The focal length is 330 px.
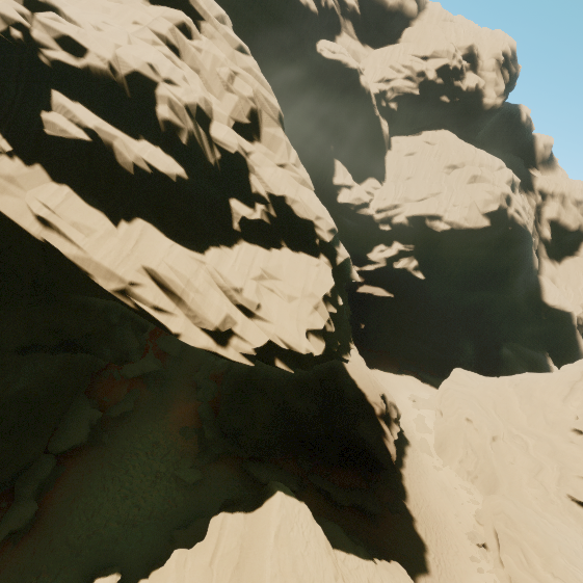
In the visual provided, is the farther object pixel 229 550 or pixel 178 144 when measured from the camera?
pixel 178 144

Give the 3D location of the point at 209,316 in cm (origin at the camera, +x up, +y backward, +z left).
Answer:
(-106, -1358, 339)

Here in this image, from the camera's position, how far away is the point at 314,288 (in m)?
17.9

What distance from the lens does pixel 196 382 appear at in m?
31.5

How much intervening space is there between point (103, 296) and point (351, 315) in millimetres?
48762

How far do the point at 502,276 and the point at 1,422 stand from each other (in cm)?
7472

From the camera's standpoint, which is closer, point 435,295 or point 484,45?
point 435,295

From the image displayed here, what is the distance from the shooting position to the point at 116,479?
1994cm

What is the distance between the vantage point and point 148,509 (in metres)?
19.1

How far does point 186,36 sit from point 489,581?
41956 mm

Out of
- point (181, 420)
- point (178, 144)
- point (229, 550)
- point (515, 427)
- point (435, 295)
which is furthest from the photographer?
point (435, 295)

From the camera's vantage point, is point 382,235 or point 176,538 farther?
point 382,235

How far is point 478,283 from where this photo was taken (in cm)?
6452

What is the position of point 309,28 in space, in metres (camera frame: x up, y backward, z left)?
(45.35, -59.59, -3.00)

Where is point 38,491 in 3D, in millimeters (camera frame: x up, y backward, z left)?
(-10294, -16466, 13000)

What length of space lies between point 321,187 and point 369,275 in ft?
58.8

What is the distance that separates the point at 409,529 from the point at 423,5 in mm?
95295

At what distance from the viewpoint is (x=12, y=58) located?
13.2 metres

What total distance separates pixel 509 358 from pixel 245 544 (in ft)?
234

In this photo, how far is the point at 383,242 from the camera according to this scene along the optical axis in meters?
61.1

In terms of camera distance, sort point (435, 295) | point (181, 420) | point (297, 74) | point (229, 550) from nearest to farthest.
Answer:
point (229, 550), point (181, 420), point (297, 74), point (435, 295)

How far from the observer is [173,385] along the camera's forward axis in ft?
101

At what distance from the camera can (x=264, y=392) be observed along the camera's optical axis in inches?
1079
